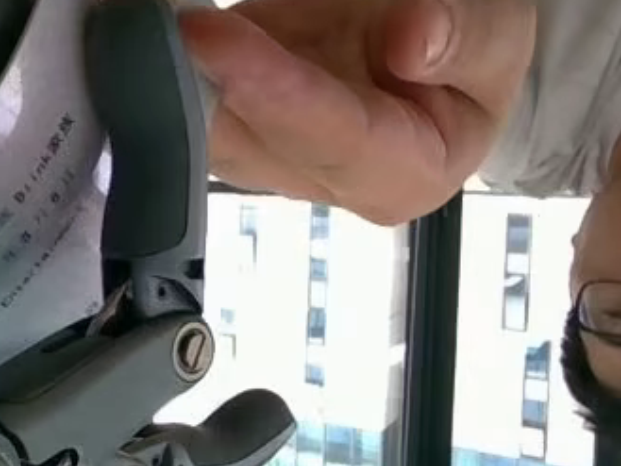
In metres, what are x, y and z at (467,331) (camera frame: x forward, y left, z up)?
(3.601, -0.617, -0.400)

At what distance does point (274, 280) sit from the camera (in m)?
4.045

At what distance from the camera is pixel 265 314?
4.068 meters

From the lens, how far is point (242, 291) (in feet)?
13.467

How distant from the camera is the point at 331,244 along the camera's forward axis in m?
3.943

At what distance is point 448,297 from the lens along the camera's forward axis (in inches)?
139.29

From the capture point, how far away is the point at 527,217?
11.552 ft

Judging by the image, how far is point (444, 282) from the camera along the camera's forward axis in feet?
11.586

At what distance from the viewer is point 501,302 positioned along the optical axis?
3.556 m

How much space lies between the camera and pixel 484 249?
3576 mm
